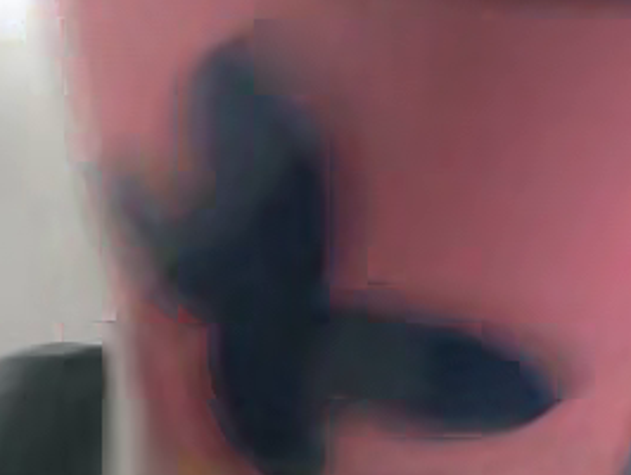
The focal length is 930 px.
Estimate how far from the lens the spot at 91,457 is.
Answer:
About 0.087 meters.
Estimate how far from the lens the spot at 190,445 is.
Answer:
About 0.068 meters.
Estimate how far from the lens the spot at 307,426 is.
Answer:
About 0.060 meters.
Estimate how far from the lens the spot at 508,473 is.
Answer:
About 0.056 meters.
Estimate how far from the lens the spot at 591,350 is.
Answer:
About 0.052 meters.
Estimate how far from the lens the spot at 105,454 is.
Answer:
About 0.091 meters.
